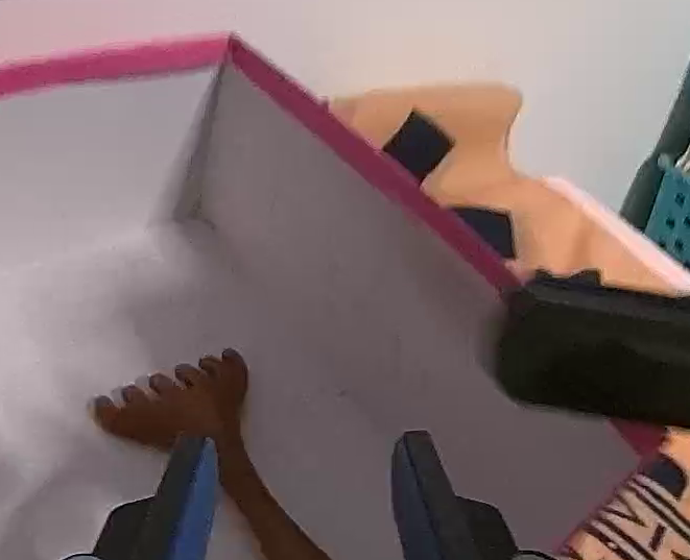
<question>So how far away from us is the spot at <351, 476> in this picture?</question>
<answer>approx. 246 mm</answer>
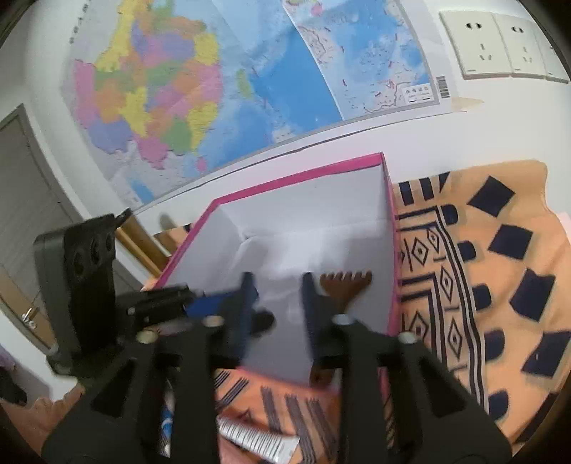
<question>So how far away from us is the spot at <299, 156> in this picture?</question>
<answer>approx. 315 mm</answer>
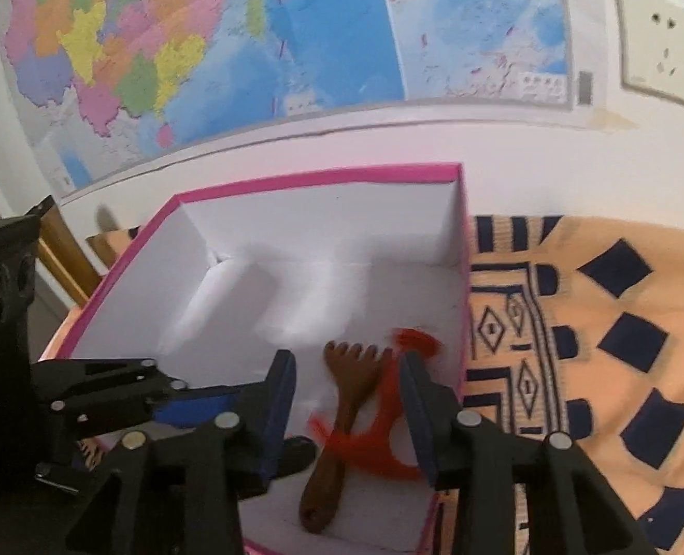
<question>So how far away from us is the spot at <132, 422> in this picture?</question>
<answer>approx. 112 mm</answer>
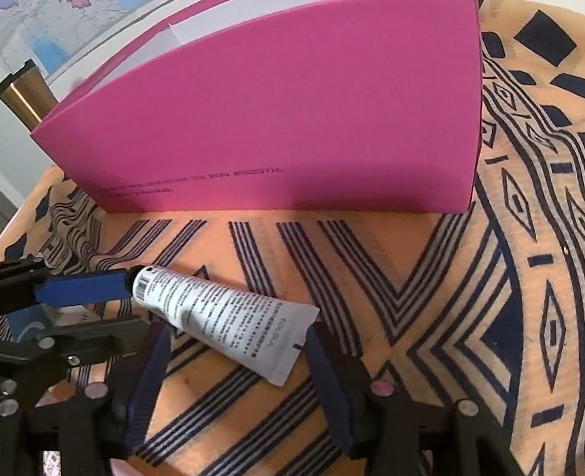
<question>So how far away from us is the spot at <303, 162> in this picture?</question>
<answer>approx. 145 mm</answer>
